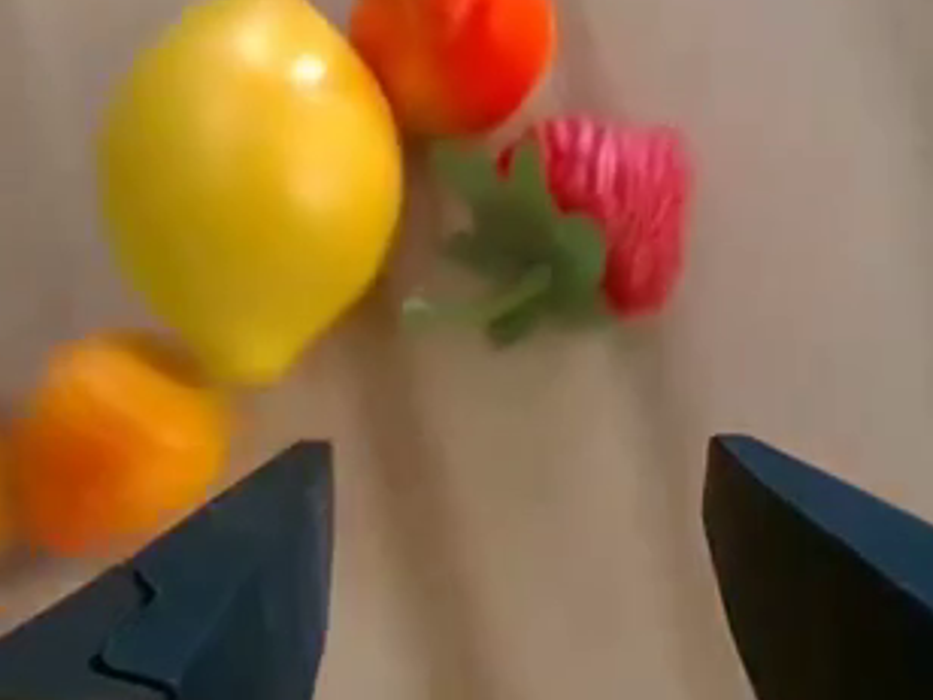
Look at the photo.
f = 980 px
Question: Would the yellow fruit at column 252, row 168 turn out too wide for fingers spreading to 6.3cm? (Y/N)
Answer: N.

Question: Given that the orange fruit at column 125, row 425 won't move, must the strawberry at column 577, row 237 go left or right to reach it?
Answer: Left.

Question: Which way across the photo must the yellow fruit at column 252, row 168 be dragged so that it reaches the strawberry at column 577, row 237? Answer right or left.
Answer: Right.

Question: Relative to the photo, should the orange fruit at column 125, row 425 be pushed down or up so it arrives at the yellow fruit at column 252, row 168?
Answer: Up.

Question: Looking at the picture, is the orange fruit at column 125, row 425 down or up from the strawberry at column 577, row 237? Just say which.
Answer: Down.

